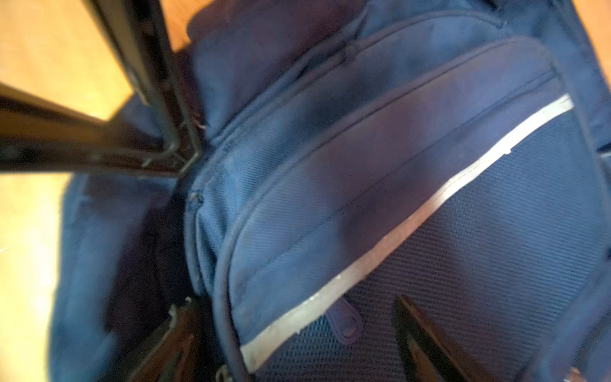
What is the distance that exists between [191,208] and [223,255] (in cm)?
2.3

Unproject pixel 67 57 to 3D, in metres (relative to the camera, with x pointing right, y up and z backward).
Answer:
(-0.136, 0.071, -0.126)

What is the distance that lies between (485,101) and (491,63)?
0.93 inches

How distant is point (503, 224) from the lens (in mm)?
127

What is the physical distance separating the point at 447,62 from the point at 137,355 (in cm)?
18.6

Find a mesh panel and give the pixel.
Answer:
[479, 247]

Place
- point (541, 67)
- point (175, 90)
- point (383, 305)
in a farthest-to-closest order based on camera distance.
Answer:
point (541, 67), point (383, 305), point (175, 90)

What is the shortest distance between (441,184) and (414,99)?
4.5cm

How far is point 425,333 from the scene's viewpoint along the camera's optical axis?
0.072 meters

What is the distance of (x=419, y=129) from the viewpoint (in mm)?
118

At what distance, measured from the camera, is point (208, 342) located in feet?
0.281

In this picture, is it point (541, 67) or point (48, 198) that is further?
point (541, 67)

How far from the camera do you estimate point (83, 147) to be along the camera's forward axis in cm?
5.9

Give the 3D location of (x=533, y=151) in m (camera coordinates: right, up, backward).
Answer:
(0.154, 0.020, -0.140)

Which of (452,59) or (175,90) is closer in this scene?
(175,90)

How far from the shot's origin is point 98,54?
0.426 ft

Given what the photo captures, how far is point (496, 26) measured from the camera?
14.2 centimetres

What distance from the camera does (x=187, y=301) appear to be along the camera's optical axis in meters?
0.089
